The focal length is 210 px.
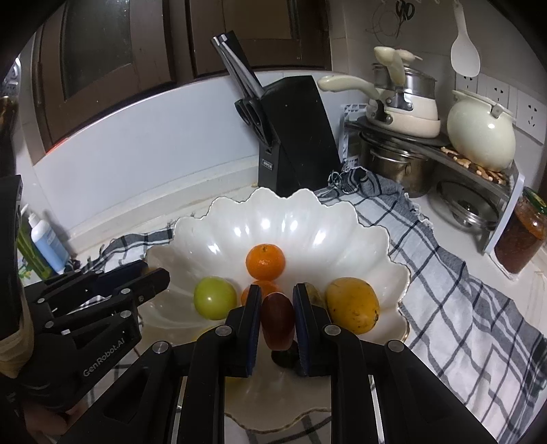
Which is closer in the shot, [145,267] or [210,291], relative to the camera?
[145,267]

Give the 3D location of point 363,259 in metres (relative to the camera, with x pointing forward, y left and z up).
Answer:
(0.235, -0.104, -0.030)

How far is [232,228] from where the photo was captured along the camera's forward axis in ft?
0.970

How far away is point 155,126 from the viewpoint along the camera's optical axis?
0.317 meters

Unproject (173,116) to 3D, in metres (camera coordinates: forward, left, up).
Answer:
(0.321, 0.197, 0.226)

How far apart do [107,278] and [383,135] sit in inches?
18.58

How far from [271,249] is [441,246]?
29.0 cm

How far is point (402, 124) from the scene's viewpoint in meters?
0.308

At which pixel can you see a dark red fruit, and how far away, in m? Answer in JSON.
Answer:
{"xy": [278, 321], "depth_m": 0.105}

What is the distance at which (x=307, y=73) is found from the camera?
381mm

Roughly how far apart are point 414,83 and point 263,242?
0.411m

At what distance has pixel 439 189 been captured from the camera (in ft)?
1.084

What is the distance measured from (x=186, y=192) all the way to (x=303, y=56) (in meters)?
0.448

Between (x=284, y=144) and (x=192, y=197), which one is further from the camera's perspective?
(x=192, y=197)

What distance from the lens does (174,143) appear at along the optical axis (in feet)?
1.165

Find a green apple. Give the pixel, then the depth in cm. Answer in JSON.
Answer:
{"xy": [214, 298], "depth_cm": 19.9}

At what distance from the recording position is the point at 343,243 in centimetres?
26.2

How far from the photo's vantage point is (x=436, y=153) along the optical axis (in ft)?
0.893

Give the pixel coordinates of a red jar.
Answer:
(520, 239)

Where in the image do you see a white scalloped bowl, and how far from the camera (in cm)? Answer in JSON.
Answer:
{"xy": [219, 232], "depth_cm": 29.1}

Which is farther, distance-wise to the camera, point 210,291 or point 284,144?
point 284,144

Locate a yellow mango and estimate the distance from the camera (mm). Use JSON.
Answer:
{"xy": [352, 309], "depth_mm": 171}
